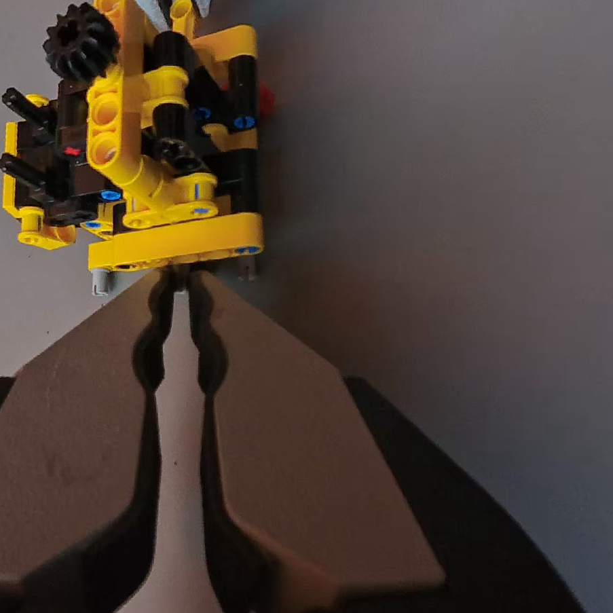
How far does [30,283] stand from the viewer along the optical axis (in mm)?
173

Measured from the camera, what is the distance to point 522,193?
147 mm

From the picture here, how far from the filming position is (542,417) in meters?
0.132

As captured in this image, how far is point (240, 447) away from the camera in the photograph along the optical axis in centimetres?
8.1

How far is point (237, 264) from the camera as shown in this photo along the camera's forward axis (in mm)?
156

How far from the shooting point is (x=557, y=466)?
0.128 m

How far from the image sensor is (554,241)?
0.142 metres

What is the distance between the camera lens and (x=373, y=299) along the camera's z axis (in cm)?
14.7

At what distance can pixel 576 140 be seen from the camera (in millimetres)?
148
